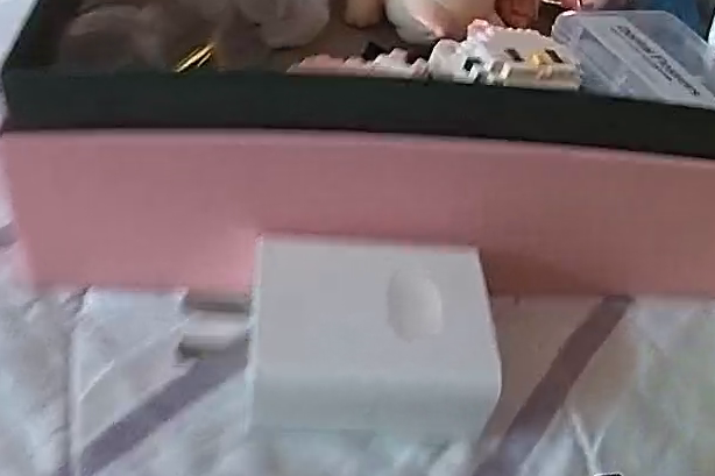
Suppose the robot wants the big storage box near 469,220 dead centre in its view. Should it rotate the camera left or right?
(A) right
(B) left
(A)
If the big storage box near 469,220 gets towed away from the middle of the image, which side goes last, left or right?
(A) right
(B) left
(B)
